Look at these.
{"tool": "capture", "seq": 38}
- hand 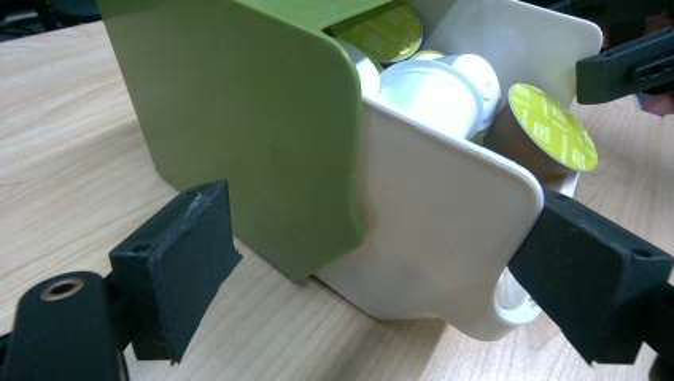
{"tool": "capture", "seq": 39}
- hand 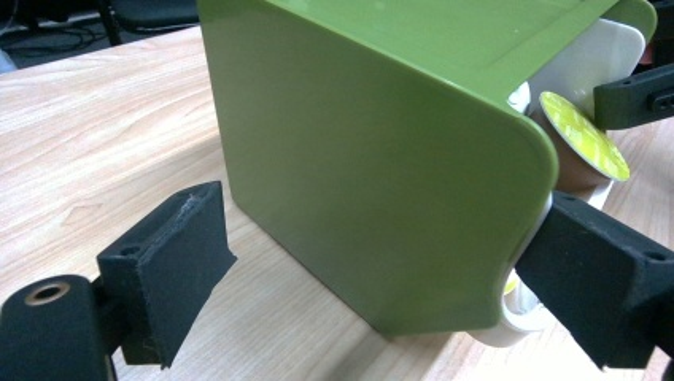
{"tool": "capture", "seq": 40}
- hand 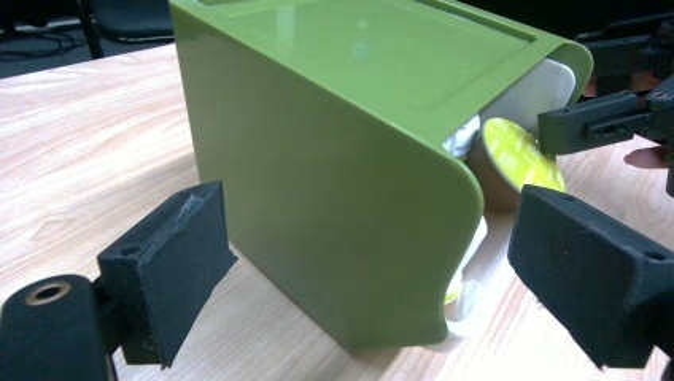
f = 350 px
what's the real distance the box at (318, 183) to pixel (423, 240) 42mm
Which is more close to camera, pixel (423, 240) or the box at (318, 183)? Pixel (423, 240)
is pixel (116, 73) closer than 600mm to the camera Yes
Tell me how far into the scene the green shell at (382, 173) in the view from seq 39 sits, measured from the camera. 107mm
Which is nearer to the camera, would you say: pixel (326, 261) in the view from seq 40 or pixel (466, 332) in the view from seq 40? Pixel (466, 332) in the view from seq 40
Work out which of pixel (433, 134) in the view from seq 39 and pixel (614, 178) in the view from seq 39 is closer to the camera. Pixel (433, 134) in the view from seq 39
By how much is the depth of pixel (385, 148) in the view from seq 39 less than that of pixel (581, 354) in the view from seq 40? 89mm
